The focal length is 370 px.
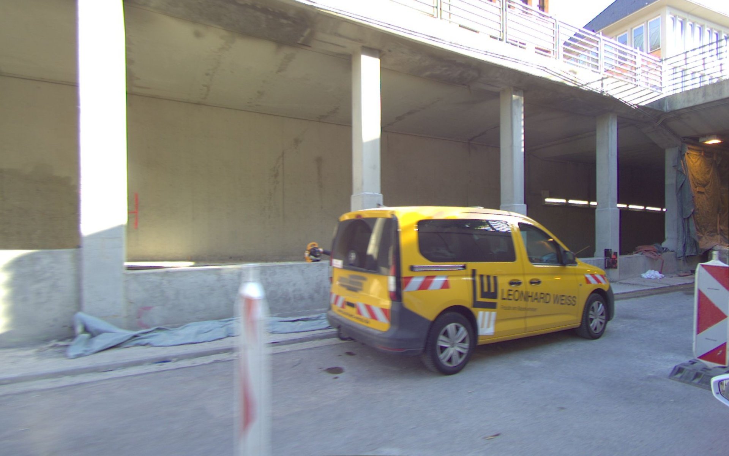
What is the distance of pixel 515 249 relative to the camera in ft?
15.1

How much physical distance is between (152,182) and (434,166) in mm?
9192

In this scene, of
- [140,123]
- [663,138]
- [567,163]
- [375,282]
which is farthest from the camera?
[567,163]

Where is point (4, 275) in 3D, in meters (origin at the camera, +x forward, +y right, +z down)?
(4.43, -4.30, 0.51)

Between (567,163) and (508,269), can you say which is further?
(567,163)

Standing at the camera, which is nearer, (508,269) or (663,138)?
(508,269)

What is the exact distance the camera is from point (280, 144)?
36.2 feet

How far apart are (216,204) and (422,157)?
7.28 metres

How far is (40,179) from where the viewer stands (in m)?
8.25

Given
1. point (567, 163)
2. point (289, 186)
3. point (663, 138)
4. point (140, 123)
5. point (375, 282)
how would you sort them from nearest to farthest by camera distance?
point (375, 282)
point (140, 123)
point (289, 186)
point (663, 138)
point (567, 163)

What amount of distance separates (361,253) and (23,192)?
833 centimetres

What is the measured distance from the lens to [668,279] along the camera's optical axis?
34.9ft

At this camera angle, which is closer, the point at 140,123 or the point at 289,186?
the point at 140,123

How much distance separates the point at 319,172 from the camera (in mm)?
11591

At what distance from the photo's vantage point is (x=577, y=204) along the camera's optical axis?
1809cm

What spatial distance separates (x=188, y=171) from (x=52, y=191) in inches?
111

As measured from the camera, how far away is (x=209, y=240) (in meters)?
10.0

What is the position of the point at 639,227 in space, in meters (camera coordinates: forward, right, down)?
(20.71, 15.10, -0.16)

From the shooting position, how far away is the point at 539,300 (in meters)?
4.74

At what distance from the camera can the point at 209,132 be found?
10.0 metres

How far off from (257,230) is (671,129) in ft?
45.5

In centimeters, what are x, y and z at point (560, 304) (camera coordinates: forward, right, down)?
(497, 257, 95)

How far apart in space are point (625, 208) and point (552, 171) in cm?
623
